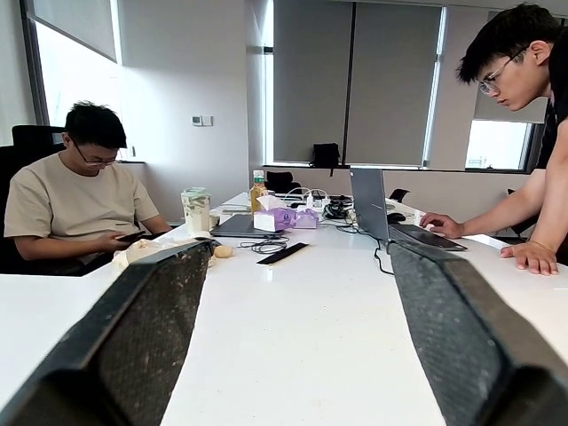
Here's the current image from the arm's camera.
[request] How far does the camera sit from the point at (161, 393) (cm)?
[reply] 6.6 centimetres
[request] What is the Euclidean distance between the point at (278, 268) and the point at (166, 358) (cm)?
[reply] 55.3 centimetres
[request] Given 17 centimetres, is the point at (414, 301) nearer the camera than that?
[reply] Yes
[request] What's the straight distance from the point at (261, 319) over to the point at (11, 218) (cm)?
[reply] 103.1 centimetres
